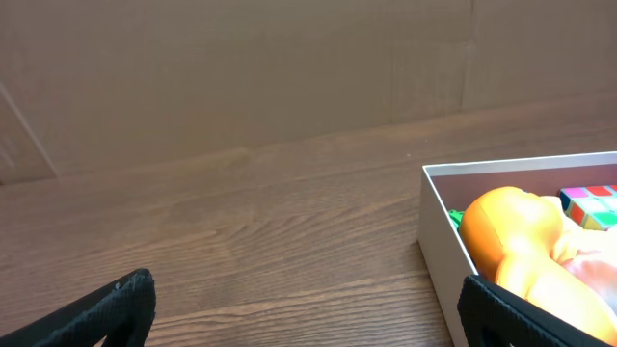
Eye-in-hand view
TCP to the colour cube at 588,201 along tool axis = 166 millimetres.
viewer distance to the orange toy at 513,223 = 224 millimetres.
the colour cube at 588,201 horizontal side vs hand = Right.
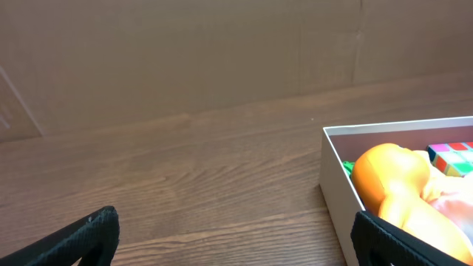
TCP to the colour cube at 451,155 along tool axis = 167 millimetres.
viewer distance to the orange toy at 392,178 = 221 millimetres.
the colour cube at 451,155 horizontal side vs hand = Right.
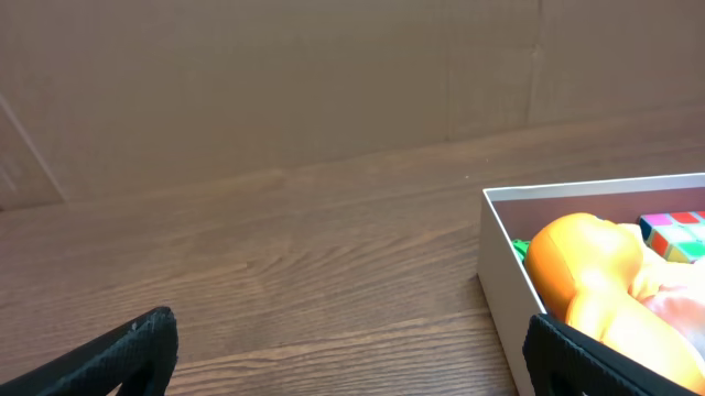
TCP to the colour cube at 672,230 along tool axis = 166 millimetres.
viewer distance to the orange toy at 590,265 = 220 millimetres.
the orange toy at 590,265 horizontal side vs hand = Right.
